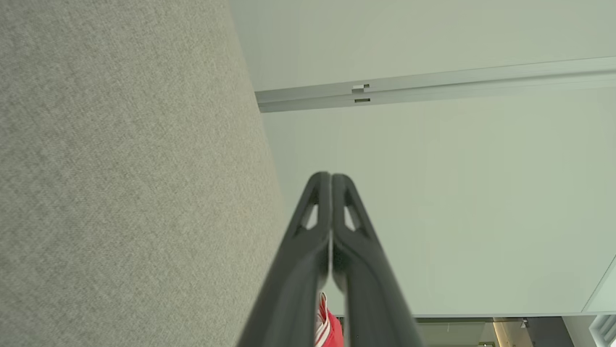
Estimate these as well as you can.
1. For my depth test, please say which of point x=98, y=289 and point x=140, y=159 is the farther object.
Point x=140, y=159
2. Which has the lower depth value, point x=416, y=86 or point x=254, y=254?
Point x=254, y=254
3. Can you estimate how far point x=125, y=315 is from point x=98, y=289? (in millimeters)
Around 25 mm
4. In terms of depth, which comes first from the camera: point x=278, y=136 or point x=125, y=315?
Point x=125, y=315
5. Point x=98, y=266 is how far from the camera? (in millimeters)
Around 170 mm
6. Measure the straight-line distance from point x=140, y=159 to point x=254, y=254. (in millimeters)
Around 180 mm
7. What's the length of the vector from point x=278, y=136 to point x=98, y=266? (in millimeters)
Around 668 mm
